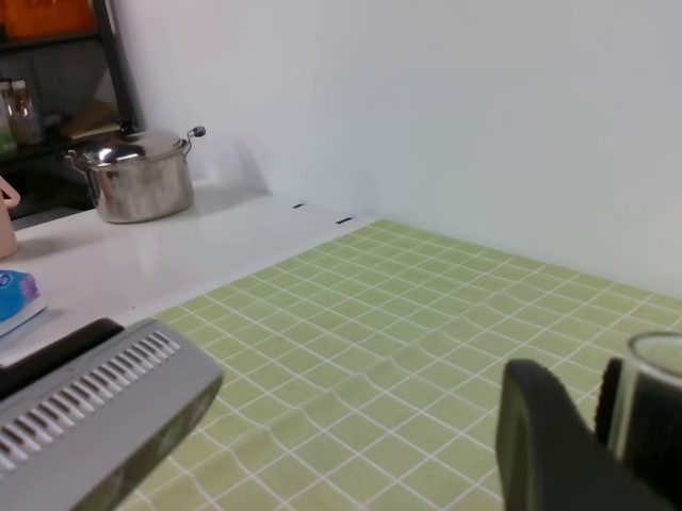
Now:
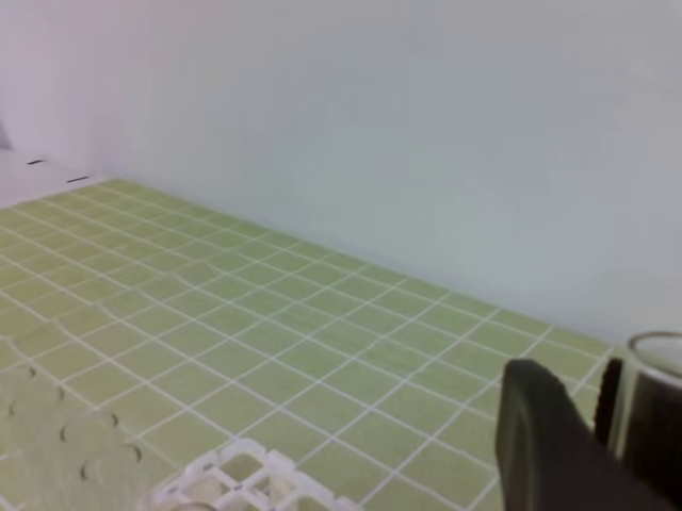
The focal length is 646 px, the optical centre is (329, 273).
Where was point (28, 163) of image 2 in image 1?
[293, 207]
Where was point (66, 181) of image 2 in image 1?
[336, 223]
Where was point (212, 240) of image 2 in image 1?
[498, 273]
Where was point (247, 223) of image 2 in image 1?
[520, 256]
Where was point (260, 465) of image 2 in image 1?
out of view
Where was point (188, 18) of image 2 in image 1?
[471, 90]
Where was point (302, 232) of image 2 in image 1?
[577, 264]
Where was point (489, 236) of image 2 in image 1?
out of view
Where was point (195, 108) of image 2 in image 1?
[471, 161]
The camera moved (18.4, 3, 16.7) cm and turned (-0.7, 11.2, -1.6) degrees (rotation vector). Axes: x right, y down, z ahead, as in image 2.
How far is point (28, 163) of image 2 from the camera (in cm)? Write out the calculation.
Same point in image 1: (293, 207)
Lens distortion: small
With the camera's turn undone = (293, 207) rotated by (0.7, -11.2, 1.6) degrees = (165, 194)
Parallax in x = 165 − 28 = 137 px
Pixels from centre = 165 − 329 = -164 px
Depth = (focal length × move right − pixels from centre × move ahead) / parallax = (646 × 18.4 − (-164) × 16.7) / 137 = (11886.4 − (-2738.8)) / 137 = 14625.2 / 137 = 106.8 cm
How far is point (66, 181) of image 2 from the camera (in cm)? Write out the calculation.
Same point in image 1: (336, 223)
Lens distortion: small
With the camera's turn undone = (336, 223) rotated by (0.7, -11.2, 1.6) degrees = (210, 213)
Parallax in x = 210 − 66 = 144 px
Pixels from centre = 210 − 329 = -119 px
Depth = (focal length × move right − pixels from centre × move ahead) / parallax = (646 × 18.4 − (-119) × 16.7) / 144 = (11886.4 − (-1987.3)) / 144 = 13873.7 / 144 = 96.3 cm
